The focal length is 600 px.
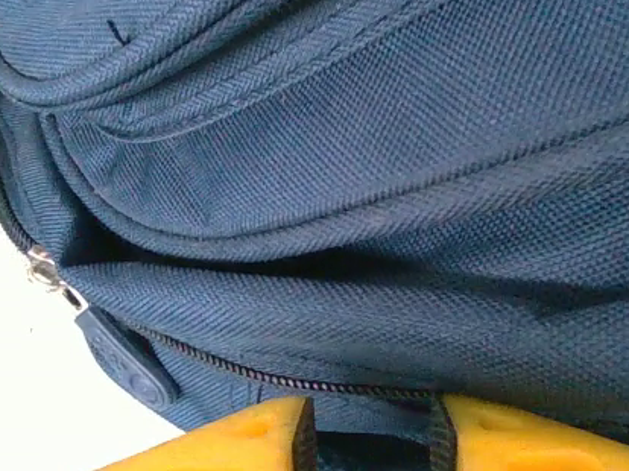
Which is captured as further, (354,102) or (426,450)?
(426,450)

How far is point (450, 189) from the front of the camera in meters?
0.079

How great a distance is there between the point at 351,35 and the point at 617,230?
0.045 metres

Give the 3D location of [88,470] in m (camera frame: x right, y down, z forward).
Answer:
(-0.085, 0.089, 0.238)

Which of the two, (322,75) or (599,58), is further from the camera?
(322,75)

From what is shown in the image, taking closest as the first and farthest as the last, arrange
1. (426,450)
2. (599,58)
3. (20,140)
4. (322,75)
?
(599,58)
(322,75)
(426,450)
(20,140)

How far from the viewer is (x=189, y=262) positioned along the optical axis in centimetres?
11.9

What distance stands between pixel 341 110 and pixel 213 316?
0.146ft

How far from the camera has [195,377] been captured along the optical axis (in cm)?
13.2

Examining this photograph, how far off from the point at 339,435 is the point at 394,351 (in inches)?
1.24

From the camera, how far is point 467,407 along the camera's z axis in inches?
3.28

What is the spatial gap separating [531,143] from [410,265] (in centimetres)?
2.8

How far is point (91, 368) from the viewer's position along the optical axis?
243 mm

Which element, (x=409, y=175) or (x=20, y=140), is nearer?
(x=409, y=175)

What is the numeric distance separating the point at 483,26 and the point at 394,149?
0.068 ft

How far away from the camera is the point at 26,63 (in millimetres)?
123

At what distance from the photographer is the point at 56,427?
0.248 meters

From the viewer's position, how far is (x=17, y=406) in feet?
0.852

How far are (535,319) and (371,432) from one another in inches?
1.74

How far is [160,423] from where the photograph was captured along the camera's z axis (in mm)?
225

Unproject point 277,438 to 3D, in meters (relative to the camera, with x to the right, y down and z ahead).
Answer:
(-0.005, 0.026, 0.078)

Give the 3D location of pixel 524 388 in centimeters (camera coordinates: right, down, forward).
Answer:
(2.9, 2.1, 8.1)

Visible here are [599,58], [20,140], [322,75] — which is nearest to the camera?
[599,58]
